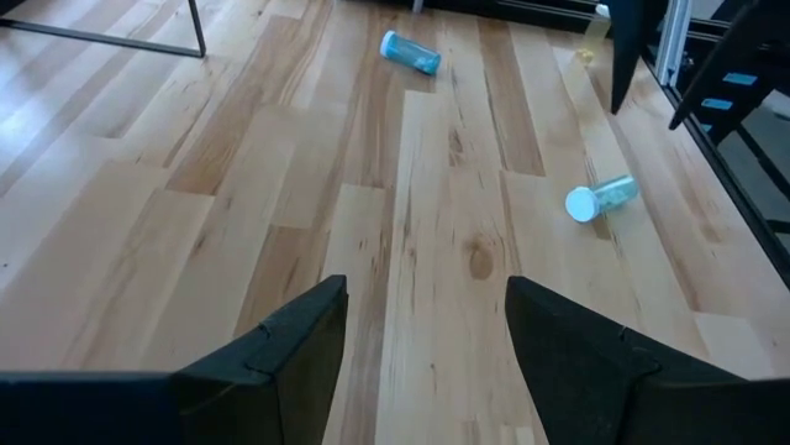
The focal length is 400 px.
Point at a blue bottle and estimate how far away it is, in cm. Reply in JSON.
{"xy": [401, 50], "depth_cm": 42.7}
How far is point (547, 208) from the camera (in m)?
0.332
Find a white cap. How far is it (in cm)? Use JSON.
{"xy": [583, 205], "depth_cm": 31.7}
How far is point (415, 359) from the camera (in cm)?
24.0
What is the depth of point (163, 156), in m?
0.310
